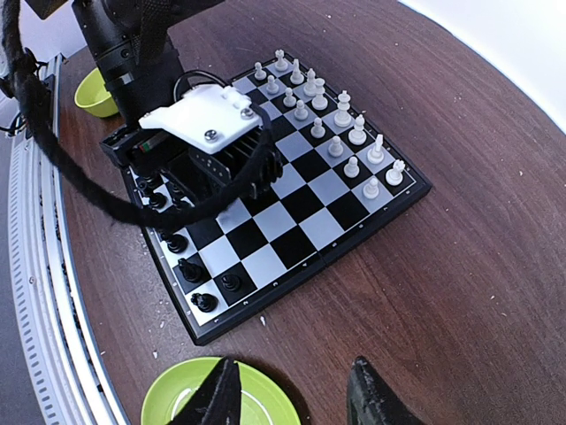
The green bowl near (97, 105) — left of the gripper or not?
Yes
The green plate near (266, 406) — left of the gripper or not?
Yes
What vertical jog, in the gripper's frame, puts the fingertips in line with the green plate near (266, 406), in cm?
16.1 cm down
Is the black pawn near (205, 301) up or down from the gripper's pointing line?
Down
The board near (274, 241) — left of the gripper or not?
Yes
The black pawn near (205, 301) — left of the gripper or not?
Yes
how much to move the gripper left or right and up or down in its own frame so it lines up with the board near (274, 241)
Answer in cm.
1.5 cm left, 5.2 cm down
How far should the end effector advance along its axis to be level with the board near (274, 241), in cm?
18.2 cm
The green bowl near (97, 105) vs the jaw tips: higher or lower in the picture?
Higher
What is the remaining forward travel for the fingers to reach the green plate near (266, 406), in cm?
7.5 cm
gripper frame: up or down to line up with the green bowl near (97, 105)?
Up
